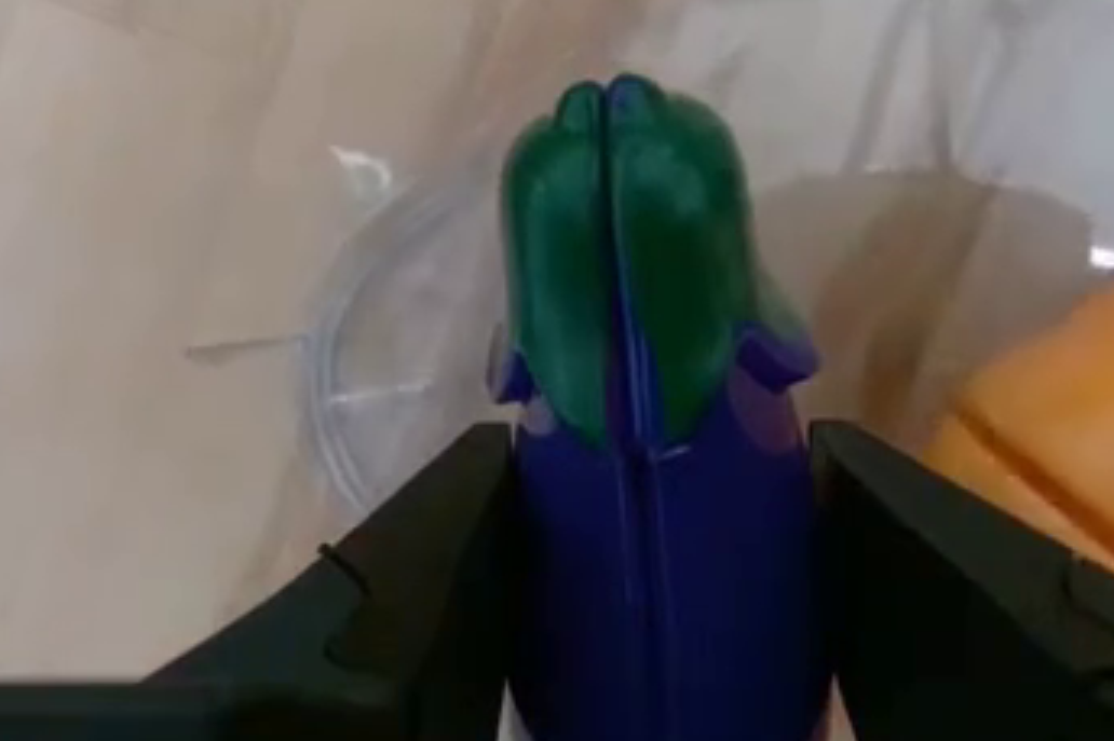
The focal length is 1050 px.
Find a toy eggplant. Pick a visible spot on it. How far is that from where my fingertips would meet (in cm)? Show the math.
Where the fingertips would meet: at (660, 465), depth ≈ 10.9 cm
Toy eggplant: at (652, 360), depth ≈ 8.0 cm
Forward = object depth − fingertip depth = 8.0 − 10.9 = -2.9 cm
Right of the fingertips ≈ -0.3 cm
Down from the fingertips ≈ -1.3 cm
Total distance = √(forward² + right² + down²) = √((-2.9)² + (-0.3)² + (-1.3)²) = 3.2 cm
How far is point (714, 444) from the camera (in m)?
0.081
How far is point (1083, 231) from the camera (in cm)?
11.9
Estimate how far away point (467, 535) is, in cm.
7.8
